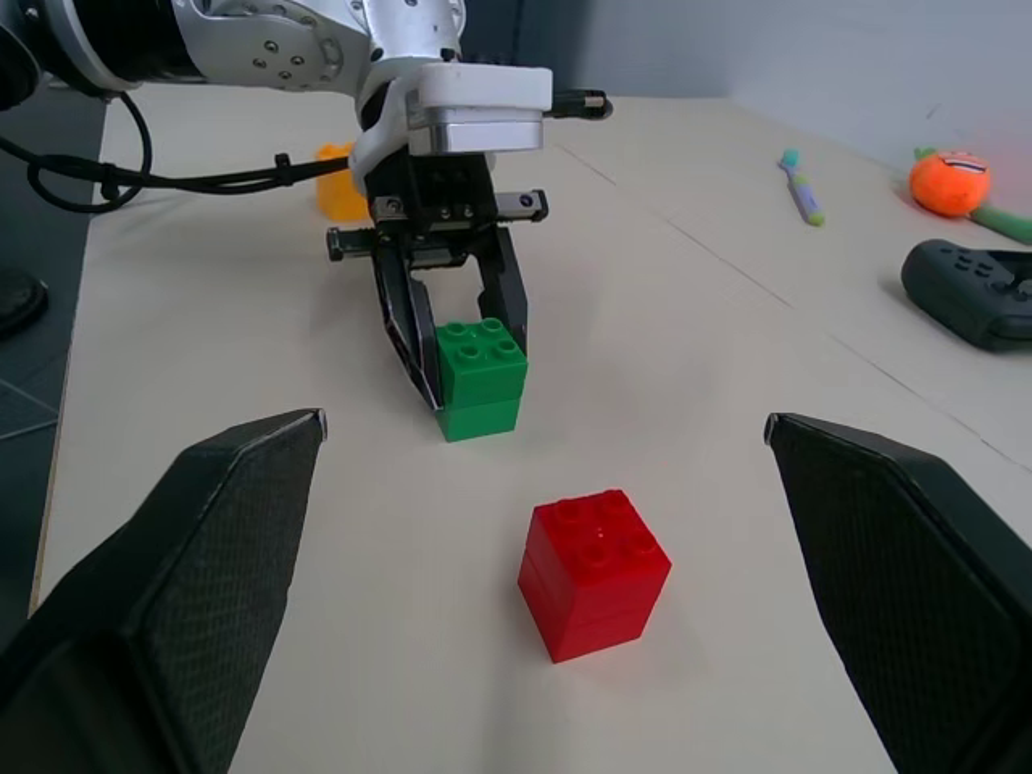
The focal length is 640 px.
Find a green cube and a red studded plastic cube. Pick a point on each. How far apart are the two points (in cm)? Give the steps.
Green cube: pixel (481, 358), depth ≈ 24.6 cm
Red studded plastic cube: pixel (597, 568), depth ≈ 17.6 cm
Offset in the image plane ≈ 7.1 cm
Depth offset = 24.6 - 17.6 = 7.0 cm
Straight-line distance = √(offset in the image plane² + depth offset²) = √(7.1² + 7.0²) = 10.0 cm
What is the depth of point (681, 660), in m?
0.200
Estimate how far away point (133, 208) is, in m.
0.402
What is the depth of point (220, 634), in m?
0.065
